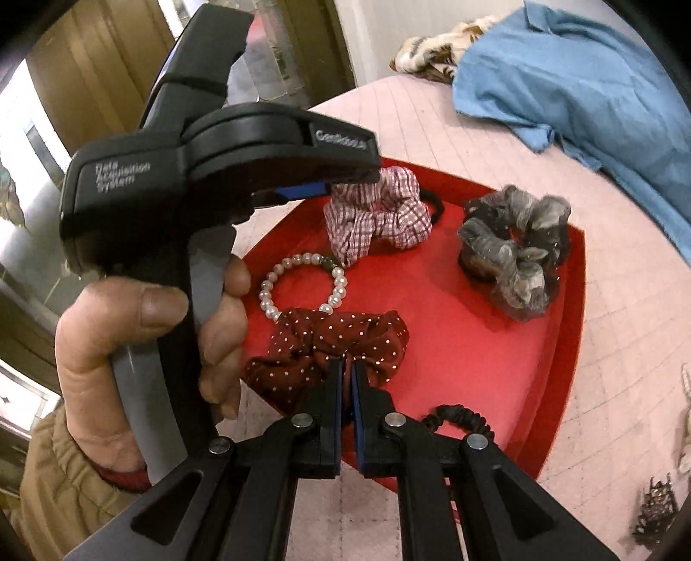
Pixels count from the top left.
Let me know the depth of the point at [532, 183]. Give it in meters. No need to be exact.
0.24 m.

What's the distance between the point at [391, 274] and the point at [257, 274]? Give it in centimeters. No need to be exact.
10 cm.

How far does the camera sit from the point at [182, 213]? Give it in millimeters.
68 mm.

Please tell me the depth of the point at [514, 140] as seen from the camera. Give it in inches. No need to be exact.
11 in.

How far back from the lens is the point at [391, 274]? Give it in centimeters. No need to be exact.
20 cm.

